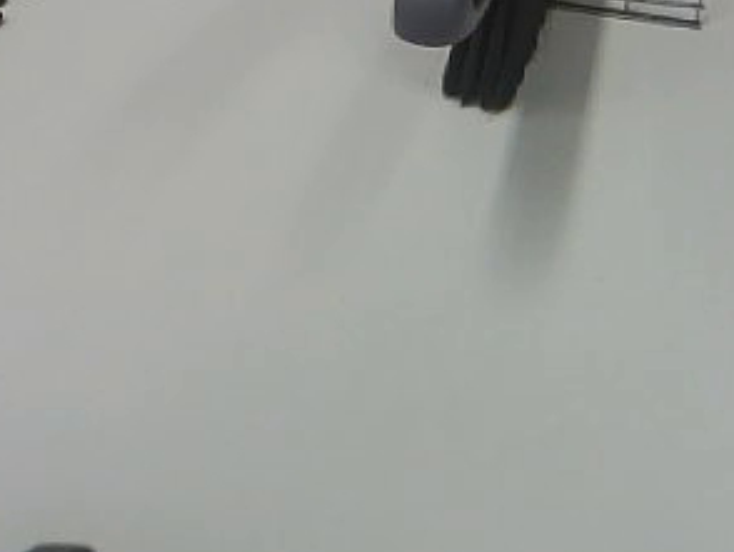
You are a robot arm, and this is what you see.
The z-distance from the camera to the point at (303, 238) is 52.2 centimeters.
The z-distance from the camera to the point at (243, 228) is 52.7 centimeters.
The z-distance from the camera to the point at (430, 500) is 43.2 centimeters.
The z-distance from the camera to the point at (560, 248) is 51.8 centimeters.
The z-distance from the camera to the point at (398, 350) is 48.0 centimeters.
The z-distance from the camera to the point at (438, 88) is 59.4 centimeters.
